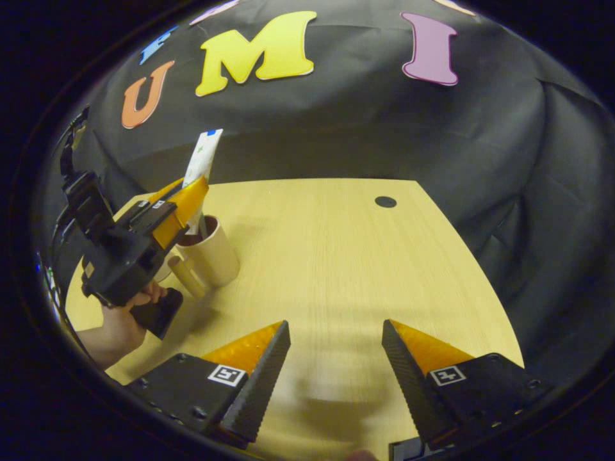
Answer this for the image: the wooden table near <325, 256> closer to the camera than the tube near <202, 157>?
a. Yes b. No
b
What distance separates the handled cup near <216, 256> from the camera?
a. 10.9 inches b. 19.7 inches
a
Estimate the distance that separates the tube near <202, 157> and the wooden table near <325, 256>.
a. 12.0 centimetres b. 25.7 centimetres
b
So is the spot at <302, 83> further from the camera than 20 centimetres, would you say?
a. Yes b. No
a
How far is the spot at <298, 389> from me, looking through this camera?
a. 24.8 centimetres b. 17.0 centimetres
b
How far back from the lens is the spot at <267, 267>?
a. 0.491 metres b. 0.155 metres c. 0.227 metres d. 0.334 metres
d
